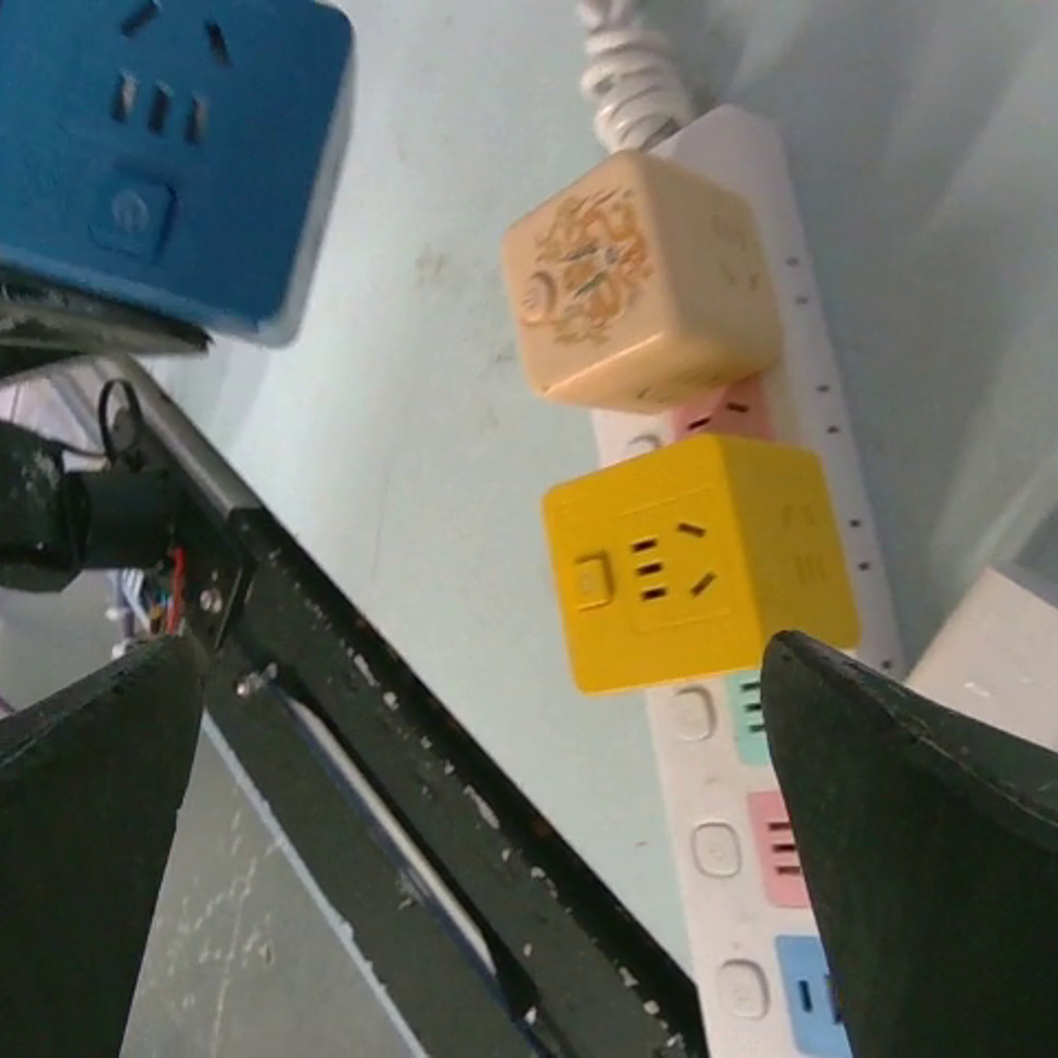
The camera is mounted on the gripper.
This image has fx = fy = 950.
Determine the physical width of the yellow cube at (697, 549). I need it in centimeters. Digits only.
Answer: 7.8
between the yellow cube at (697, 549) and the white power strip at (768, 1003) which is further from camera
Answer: white power strip
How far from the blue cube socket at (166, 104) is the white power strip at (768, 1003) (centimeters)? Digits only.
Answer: 28.5
